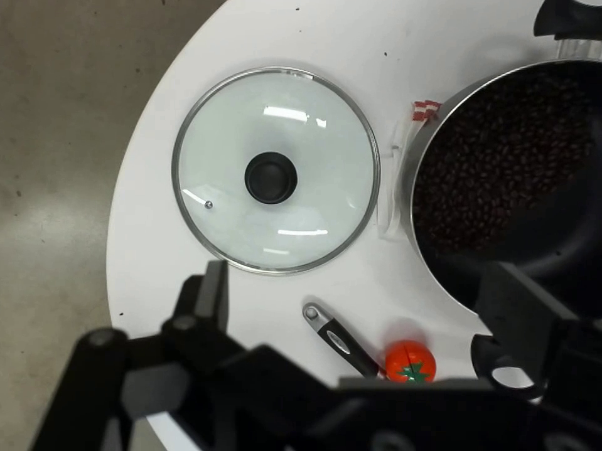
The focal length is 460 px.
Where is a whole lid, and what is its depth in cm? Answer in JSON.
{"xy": [316, 194], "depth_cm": 55.2}
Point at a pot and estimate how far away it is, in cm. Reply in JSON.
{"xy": [579, 244], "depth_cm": 48.9}
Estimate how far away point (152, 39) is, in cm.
128.7
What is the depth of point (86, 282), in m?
1.517
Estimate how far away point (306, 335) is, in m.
0.598
